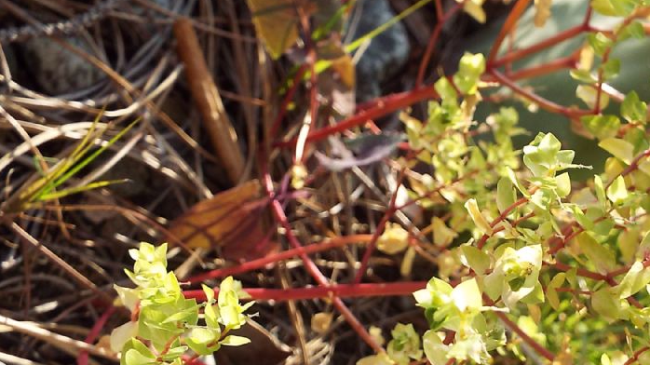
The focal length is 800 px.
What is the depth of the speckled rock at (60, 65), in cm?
29.9
